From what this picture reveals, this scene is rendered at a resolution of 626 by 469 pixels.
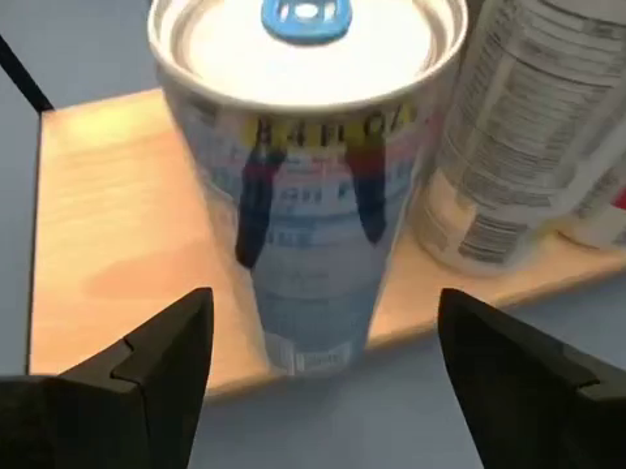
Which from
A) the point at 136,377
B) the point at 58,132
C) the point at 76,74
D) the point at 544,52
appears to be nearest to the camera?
the point at 136,377

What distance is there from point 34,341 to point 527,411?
0.612 feet

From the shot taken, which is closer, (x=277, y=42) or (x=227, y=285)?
(x=277, y=42)

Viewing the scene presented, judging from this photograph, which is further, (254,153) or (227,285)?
(227,285)

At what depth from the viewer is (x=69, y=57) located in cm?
35.6

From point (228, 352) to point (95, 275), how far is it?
0.076 metres

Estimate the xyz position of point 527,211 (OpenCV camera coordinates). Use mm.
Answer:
(76, -8, 153)

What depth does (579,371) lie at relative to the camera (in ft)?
0.222

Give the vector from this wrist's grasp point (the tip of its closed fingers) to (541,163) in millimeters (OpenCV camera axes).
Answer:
(66, -41, 24)

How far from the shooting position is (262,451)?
194 mm

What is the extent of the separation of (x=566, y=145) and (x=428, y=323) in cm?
9.0

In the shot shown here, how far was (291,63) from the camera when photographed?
86 millimetres

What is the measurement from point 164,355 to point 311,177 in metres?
0.042

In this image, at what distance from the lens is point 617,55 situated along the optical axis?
0.345 ft

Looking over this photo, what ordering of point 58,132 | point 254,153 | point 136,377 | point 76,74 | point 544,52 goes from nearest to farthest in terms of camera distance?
point 136,377, point 254,153, point 544,52, point 58,132, point 76,74

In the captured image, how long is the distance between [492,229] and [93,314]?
17.1cm

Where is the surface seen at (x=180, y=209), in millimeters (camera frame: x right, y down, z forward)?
(-69, -13, 214)

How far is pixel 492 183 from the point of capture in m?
0.149

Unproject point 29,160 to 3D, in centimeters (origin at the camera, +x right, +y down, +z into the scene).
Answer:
(-20.3, -5.3, 28.8)

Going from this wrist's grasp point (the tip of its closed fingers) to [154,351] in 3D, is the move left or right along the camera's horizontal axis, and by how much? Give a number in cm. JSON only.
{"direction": "left", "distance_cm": 3.1}

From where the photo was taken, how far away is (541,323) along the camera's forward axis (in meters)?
0.235

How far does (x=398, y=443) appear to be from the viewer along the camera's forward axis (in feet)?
0.652

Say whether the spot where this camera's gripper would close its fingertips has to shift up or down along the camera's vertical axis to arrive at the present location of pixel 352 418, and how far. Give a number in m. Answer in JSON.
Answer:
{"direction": "down", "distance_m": 0.070}

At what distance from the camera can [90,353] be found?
0.171 meters

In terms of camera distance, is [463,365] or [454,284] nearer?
[463,365]

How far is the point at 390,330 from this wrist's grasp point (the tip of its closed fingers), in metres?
0.081
